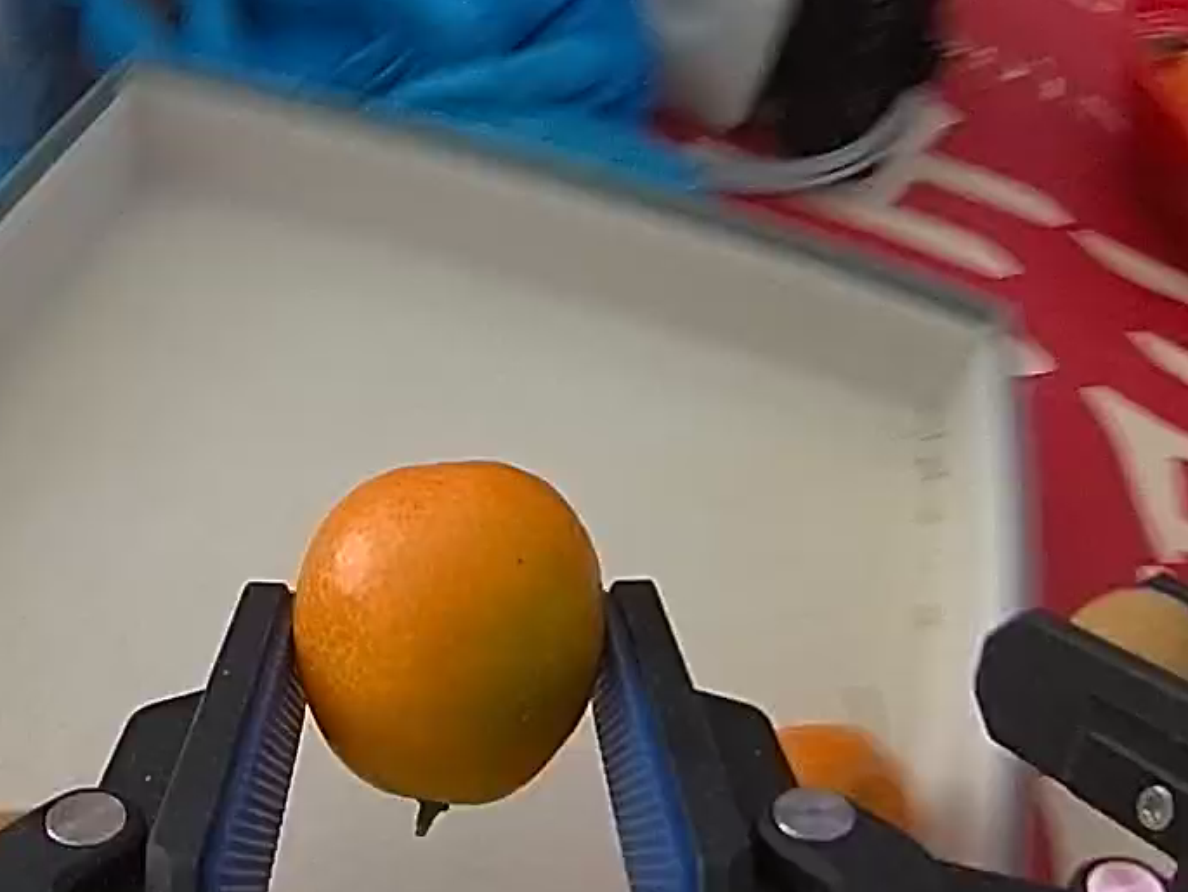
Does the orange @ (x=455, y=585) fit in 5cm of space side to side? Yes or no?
Yes.
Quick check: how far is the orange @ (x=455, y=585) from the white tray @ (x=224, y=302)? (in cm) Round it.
14cm.
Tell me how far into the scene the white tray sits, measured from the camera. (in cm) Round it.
23cm.
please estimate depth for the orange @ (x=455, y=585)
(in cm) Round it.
10cm.
